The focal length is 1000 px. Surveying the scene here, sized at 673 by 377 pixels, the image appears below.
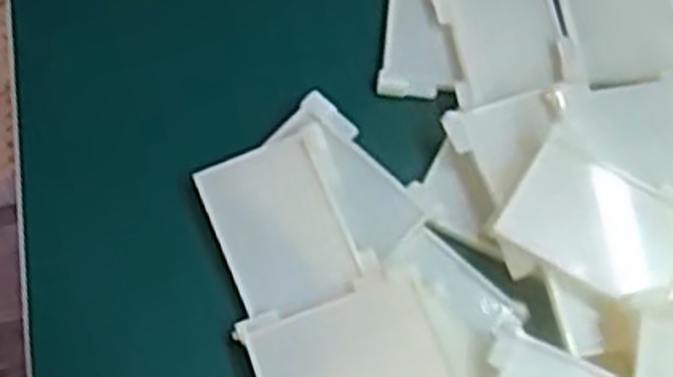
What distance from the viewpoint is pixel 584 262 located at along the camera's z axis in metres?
0.346

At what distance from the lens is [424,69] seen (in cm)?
39.8

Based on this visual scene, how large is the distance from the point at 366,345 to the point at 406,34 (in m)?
0.135

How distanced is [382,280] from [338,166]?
0.048 metres

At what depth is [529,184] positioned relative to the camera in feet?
1.167

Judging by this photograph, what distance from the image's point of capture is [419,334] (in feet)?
1.113

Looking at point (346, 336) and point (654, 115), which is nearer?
point (346, 336)

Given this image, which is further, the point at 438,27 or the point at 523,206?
the point at 438,27

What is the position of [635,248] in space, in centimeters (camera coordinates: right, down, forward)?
(10.2, 2.1, 34.7)

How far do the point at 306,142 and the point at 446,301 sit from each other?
7.8 centimetres

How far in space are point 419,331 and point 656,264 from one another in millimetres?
83

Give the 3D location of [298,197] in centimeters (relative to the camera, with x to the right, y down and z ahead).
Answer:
(-1.4, 0.3, 36.1)

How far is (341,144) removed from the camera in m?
0.373

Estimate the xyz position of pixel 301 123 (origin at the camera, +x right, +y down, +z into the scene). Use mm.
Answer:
(-13, -24, 372)

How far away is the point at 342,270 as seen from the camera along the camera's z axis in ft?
1.148

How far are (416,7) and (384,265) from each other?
0.390ft

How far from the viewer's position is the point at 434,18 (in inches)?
16.03

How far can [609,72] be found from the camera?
388mm

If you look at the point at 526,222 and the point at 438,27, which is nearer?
the point at 526,222

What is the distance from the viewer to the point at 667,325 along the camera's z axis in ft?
1.059
